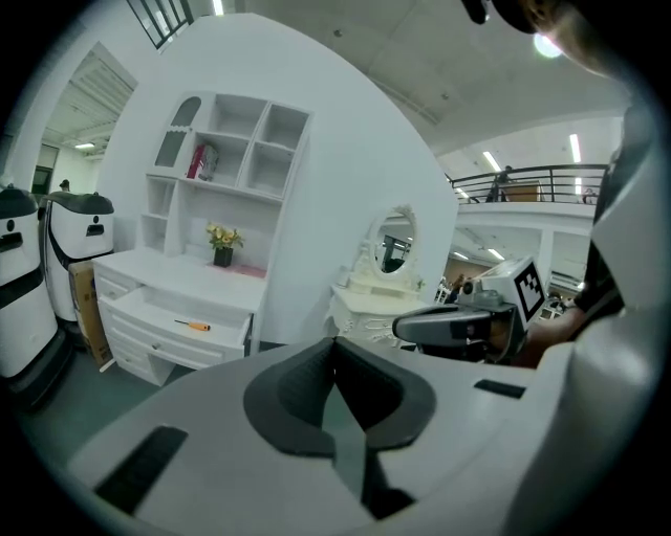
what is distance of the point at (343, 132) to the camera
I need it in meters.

I'd say 1.10 meters.

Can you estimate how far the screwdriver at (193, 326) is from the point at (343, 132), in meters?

They're about 1.64 meters apart.

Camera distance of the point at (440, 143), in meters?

Its depth is about 3.51 meters.

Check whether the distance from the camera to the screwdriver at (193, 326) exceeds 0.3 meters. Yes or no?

yes

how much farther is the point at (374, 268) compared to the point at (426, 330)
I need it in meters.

Approximately 1.25 meters.

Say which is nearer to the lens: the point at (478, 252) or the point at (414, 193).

Closer: the point at (414, 193)

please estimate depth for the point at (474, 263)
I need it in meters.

It's 5.04 meters away.

